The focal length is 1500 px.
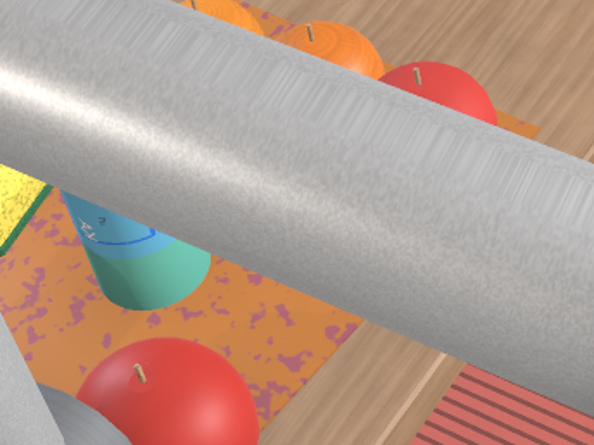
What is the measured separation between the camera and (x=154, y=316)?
0.75 m

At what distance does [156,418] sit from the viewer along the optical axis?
619 millimetres

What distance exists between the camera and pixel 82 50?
312mm

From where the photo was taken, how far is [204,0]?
82.2 cm

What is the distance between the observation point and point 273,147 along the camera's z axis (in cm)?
30.1

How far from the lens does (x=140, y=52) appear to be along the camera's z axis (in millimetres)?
310

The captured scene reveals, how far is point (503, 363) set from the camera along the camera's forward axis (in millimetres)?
301
